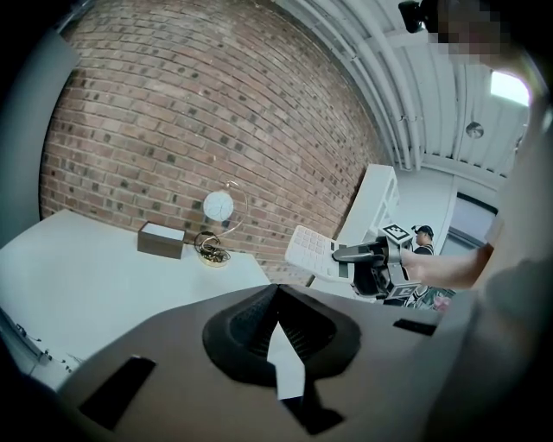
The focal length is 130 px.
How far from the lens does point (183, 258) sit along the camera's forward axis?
517 millimetres

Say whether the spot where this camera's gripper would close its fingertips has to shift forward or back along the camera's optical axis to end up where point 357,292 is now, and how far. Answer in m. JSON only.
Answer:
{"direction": "forward", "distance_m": 0.124}

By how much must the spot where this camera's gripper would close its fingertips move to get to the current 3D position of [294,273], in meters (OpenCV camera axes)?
(0.161, 0.464, 1.103)

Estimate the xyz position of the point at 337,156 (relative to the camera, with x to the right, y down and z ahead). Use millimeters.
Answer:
(505, -532, 968)

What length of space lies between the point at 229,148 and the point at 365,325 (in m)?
0.731

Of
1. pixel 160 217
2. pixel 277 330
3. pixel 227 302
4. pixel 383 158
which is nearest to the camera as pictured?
pixel 227 302

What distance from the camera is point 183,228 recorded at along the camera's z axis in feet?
1.965

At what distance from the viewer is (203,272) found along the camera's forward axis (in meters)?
0.504

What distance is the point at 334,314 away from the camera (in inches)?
2.30

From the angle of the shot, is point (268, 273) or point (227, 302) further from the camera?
point (268, 273)

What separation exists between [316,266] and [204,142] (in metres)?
0.676

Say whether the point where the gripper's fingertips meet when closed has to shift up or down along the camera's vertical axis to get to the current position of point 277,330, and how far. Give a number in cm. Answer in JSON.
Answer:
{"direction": "down", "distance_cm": 35.0}

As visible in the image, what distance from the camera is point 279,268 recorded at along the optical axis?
3.539ft

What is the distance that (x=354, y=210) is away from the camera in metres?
1.194

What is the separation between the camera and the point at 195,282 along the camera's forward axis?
1.416ft

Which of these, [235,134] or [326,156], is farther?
[326,156]

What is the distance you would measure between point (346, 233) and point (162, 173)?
1467 mm

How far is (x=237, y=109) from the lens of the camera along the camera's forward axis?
20.44 inches

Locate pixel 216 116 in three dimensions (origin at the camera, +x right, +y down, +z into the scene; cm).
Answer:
(-28.7, -49.3, 49.1)

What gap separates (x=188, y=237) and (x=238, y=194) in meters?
0.361

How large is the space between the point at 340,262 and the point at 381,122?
76.82 inches

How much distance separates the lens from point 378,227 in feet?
3.907

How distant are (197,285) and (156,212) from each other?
0.408 meters

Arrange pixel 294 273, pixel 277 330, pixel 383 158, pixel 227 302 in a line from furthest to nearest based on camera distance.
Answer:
pixel 383 158, pixel 294 273, pixel 277 330, pixel 227 302

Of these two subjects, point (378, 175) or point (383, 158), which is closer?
point (378, 175)

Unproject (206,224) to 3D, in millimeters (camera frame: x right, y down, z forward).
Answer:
(-382, 20, 655)

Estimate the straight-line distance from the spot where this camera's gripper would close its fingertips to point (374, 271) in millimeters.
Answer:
239
